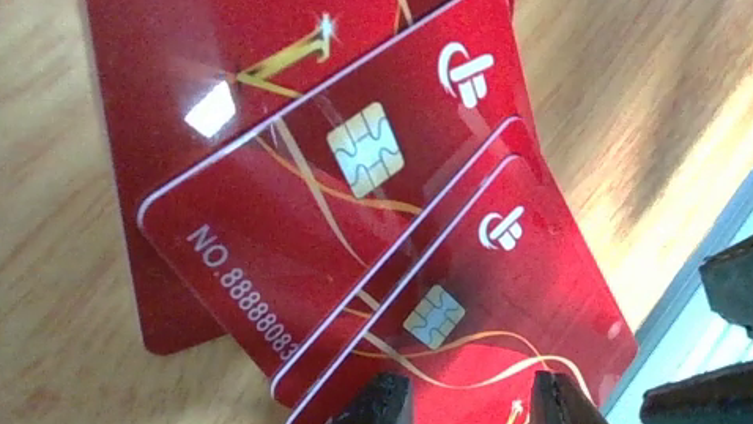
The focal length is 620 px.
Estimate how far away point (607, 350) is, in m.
0.146
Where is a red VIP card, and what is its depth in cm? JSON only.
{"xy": [273, 230], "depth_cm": 7.4}
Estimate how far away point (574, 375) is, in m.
0.138
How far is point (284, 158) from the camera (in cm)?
7.1
